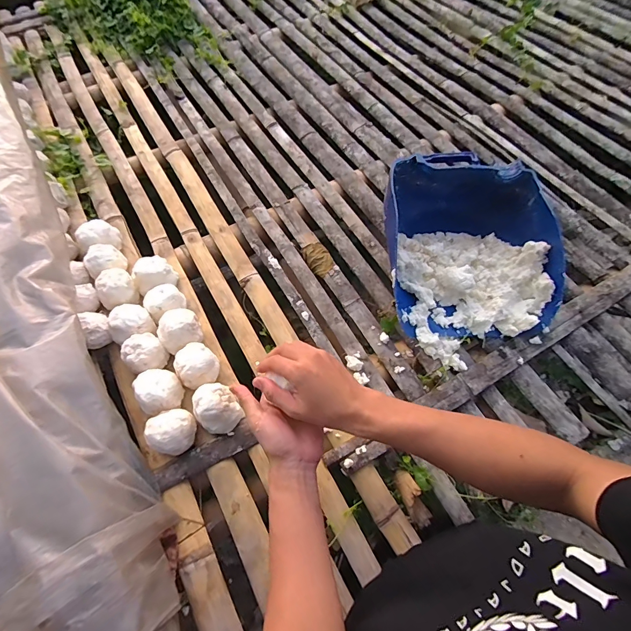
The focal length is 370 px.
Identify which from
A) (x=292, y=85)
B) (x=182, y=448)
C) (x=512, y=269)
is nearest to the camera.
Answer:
(x=182, y=448)

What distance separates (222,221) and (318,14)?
915 millimetres

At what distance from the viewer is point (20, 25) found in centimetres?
120.2

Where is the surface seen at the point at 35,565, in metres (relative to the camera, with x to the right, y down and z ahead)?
(-0.314, 0.281, 0.410)

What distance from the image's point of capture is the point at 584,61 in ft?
3.397

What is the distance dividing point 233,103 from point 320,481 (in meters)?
0.993

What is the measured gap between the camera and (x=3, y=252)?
603 millimetres

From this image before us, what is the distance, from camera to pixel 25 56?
43.06 inches

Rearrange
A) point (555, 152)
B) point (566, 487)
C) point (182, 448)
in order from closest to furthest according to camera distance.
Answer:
point (566, 487) → point (182, 448) → point (555, 152)

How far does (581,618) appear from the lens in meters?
0.228

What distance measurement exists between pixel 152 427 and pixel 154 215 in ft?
1.663

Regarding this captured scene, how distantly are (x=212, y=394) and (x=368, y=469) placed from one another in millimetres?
270

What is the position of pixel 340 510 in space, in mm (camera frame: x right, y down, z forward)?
(37, 289, 544)

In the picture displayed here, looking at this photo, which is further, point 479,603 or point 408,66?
point 408,66

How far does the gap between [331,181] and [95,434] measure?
698 millimetres

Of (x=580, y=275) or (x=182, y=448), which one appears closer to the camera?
(x=182, y=448)

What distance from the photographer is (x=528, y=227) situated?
2.248 feet

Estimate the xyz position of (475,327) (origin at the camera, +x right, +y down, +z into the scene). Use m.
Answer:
(0.286, 0.022, 0.654)

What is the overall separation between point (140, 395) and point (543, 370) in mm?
1370

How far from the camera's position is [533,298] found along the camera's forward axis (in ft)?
2.161

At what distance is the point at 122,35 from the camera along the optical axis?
1156mm

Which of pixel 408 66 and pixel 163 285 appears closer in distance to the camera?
pixel 163 285

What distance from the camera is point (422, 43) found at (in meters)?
1.137
